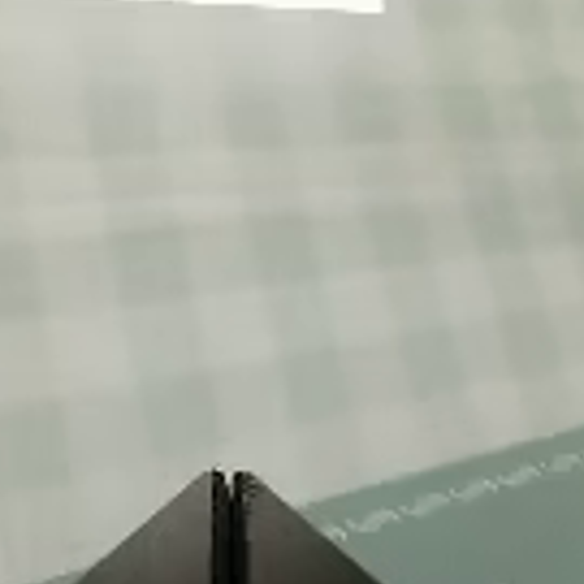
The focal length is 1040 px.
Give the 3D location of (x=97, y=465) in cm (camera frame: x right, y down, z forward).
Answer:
(-8.7, 7.7, 45.7)

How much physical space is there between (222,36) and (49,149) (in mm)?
128

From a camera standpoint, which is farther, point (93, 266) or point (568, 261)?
point (568, 261)

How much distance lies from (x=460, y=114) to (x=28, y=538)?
0.37 meters

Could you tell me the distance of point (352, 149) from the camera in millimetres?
588

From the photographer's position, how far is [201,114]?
0.54m

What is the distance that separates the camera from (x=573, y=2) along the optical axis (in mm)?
734

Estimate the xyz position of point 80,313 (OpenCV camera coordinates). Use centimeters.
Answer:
(-9.7, 1.0, 47.4)

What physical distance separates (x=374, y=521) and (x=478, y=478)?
7.4 cm

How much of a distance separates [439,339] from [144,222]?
0.589 ft

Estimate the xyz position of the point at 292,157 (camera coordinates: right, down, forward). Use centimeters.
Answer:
(0.0, -7.2, 56.5)

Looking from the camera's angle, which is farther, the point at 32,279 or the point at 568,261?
the point at 568,261

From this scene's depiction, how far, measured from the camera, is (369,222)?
57.9 centimetres

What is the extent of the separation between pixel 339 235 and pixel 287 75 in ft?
0.31

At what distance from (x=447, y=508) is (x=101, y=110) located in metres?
0.27

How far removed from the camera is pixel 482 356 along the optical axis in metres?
0.59

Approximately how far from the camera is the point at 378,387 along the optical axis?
21.57 inches

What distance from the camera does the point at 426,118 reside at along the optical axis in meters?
0.62

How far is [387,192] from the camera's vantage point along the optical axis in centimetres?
59.2

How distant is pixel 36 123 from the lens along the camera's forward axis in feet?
1.61
